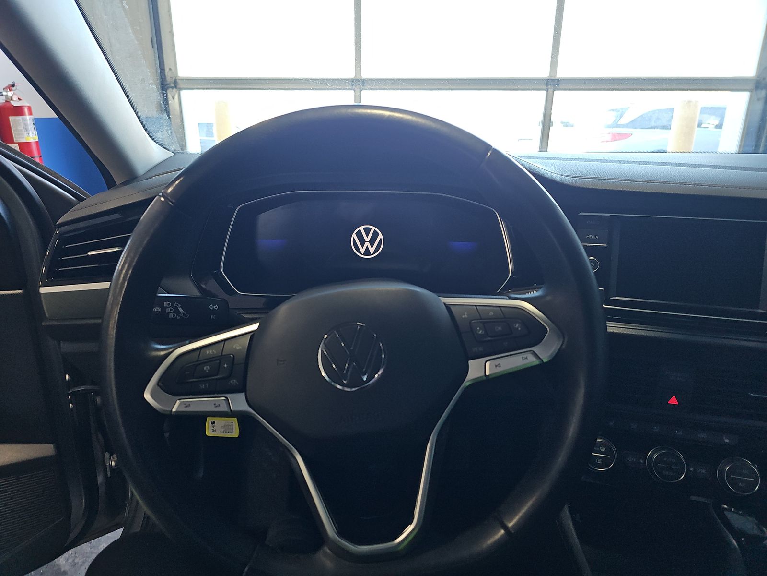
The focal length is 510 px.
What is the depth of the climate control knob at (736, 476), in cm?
60.5
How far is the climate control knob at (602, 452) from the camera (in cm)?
62.8
